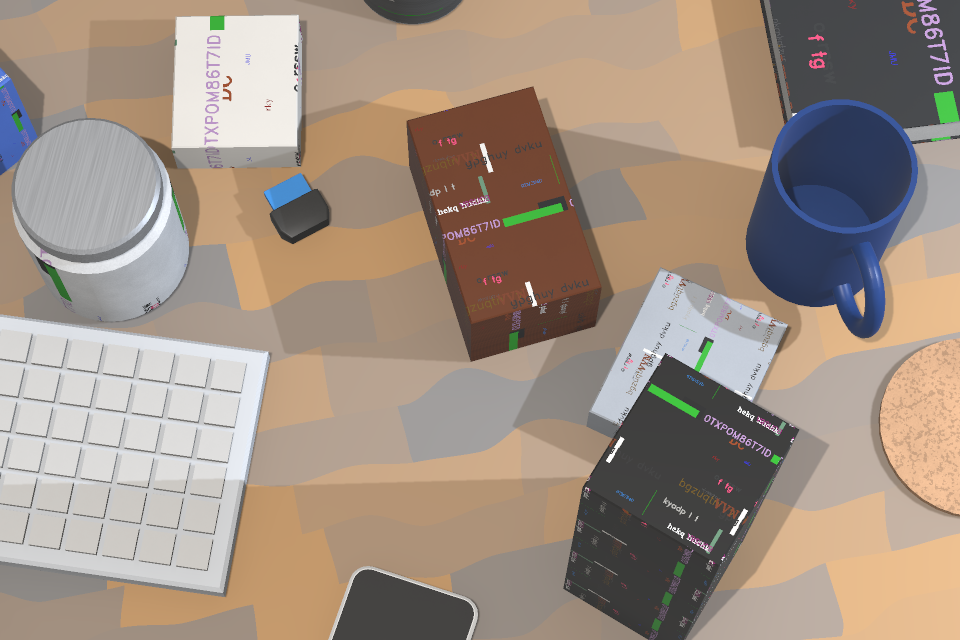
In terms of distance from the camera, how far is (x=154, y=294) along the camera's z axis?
1123 mm

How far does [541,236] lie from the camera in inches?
43.04

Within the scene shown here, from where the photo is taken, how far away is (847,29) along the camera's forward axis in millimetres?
1175

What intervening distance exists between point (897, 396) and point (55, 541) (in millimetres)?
442

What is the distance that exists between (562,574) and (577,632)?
3.1 cm

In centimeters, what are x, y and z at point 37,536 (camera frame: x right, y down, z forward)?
(-22.4, 11.0, 108.5)

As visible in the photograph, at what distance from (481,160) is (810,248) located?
0.572 feet

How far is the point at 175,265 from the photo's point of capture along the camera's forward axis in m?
1.123

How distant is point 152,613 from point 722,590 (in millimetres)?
291

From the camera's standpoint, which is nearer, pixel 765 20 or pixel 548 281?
pixel 548 281

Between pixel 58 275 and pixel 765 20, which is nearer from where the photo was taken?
pixel 58 275

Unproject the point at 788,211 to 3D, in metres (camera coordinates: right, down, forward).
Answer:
(0.152, -0.053, 1.056)

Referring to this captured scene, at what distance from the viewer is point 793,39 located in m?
1.173

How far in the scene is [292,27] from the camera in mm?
1168

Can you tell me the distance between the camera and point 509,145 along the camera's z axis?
3.642ft

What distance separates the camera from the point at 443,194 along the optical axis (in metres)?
1.101

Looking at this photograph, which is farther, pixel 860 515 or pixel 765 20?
pixel 765 20
